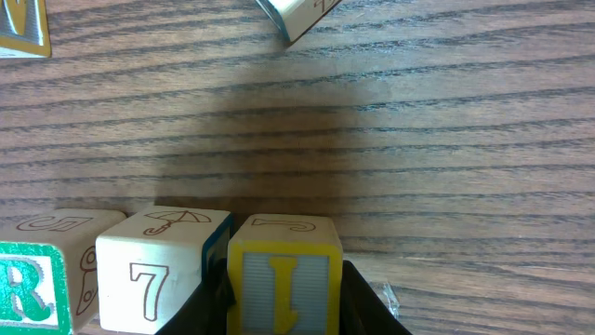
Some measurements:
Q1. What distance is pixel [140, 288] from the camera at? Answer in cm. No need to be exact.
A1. 8

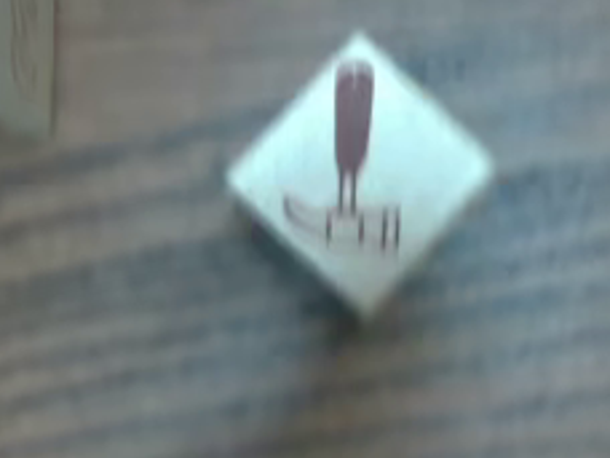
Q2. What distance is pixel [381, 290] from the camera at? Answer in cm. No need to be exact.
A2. 13

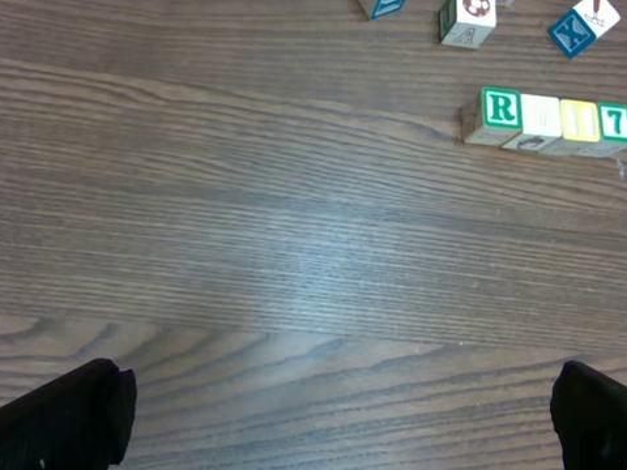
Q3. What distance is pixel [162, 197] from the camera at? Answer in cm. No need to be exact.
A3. 28

